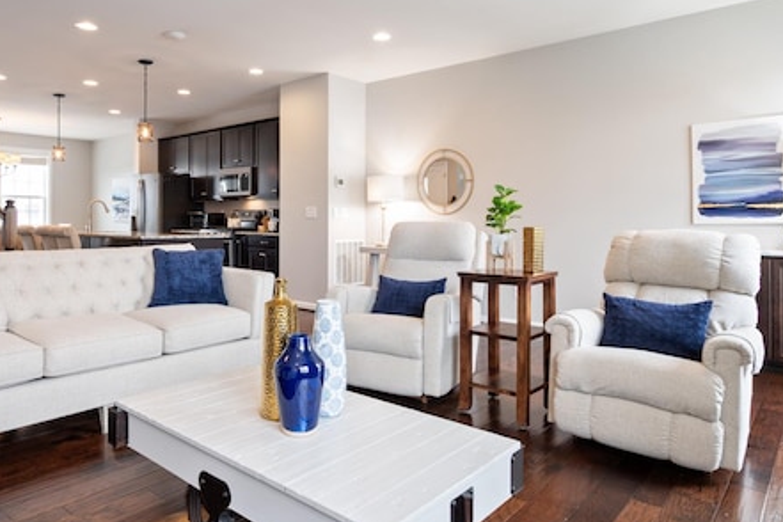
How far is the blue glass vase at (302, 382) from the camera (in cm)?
160.3
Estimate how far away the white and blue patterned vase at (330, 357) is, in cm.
176.0
